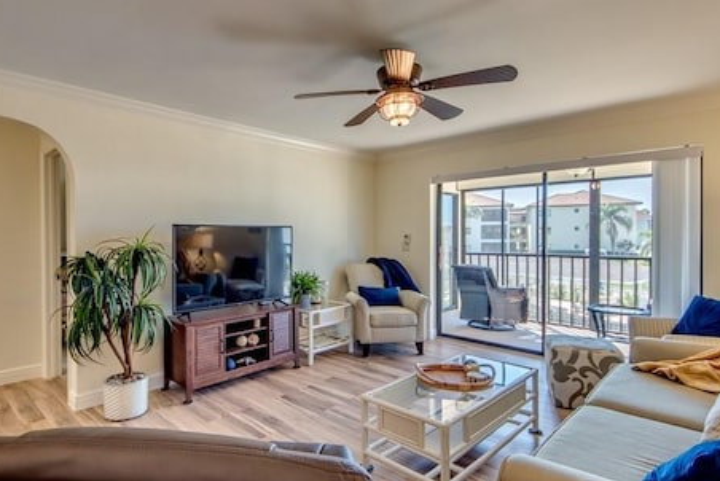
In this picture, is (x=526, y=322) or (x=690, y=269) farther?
(x=526, y=322)

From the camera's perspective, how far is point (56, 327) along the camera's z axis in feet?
11.2

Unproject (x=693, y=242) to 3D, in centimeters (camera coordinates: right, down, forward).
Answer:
(273, 1, 369)

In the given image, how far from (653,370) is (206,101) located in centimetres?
351

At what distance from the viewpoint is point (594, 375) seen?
10.0 ft

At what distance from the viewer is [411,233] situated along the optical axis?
5318 mm

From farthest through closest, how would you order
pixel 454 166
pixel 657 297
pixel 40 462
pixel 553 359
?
pixel 454 166 > pixel 657 297 > pixel 553 359 > pixel 40 462

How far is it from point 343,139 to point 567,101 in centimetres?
216

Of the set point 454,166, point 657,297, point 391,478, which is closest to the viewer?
point 391,478

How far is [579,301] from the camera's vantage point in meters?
5.71

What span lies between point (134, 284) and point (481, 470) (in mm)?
2573

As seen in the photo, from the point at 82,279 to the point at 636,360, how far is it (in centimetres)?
365

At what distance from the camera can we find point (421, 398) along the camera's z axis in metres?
2.37

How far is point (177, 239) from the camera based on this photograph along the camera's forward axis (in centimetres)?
316

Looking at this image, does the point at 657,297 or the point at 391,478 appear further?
the point at 657,297

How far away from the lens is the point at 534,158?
173 inches

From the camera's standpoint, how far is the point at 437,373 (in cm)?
252

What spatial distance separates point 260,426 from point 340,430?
529 millimetres

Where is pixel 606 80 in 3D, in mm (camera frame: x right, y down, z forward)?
(1724, -1142, 3087)

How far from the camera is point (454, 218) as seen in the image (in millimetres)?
6023

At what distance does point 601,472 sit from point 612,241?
427cm

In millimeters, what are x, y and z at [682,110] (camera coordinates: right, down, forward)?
(2631, -1077, 3653)

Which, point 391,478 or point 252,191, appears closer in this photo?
point 391,478
